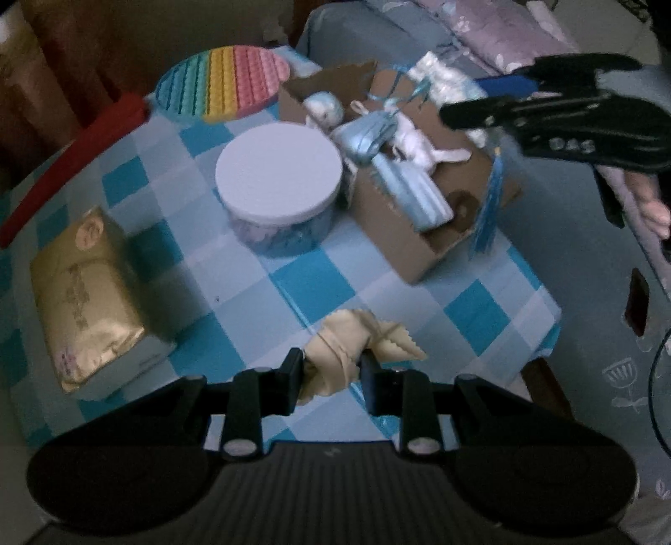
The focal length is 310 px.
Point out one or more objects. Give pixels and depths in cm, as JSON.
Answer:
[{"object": "cream cloth sachet", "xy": [336, 356], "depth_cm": 13.7}, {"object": "blue-checked tablecloth", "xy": [302, 285], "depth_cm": 25.9}]

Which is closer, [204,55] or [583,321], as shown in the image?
[204,55]

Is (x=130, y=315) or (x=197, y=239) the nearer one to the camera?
(x=130, y=315)

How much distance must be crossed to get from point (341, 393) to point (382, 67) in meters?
0.34

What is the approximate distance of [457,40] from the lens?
651 mm

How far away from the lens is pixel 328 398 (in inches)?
8.97

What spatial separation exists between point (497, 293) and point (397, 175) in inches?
5.85

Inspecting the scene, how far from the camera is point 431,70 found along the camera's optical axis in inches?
6.34

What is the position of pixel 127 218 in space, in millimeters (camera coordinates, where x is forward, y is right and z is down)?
(264, -209, -63)

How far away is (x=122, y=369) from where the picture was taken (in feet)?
0.60

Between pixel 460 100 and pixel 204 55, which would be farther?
pixel 204 55

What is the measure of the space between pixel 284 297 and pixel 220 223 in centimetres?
9.4

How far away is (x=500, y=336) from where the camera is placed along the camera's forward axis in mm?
261

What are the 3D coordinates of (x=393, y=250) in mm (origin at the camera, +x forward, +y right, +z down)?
(253, 49, -24)

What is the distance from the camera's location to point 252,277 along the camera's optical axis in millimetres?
257

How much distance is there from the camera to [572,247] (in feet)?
1.66

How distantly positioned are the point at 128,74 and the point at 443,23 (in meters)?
0.91

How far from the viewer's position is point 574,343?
1.928ft
